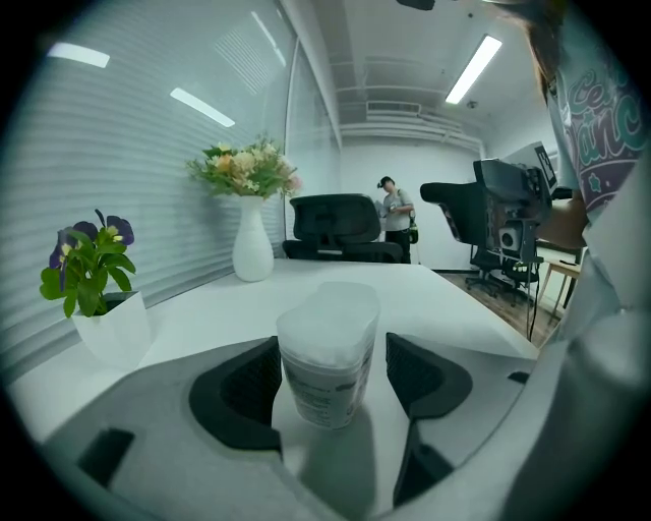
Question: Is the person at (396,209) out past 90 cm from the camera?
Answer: Yes.

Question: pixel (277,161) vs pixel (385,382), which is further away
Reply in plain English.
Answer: pixel (277,161)

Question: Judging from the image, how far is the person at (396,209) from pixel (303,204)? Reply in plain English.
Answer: About 171.8 cm, straight-line.

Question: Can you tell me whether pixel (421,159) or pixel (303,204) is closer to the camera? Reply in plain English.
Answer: It's pixel (303,204).

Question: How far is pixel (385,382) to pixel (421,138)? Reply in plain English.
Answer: Around 358.3 cm.

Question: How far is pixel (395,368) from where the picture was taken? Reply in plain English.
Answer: Somewhere near 7.1 cm.

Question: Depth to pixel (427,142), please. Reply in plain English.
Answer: It's 217.0 cm away.

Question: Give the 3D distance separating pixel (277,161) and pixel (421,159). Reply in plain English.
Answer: My estimate is 312.8 cm.

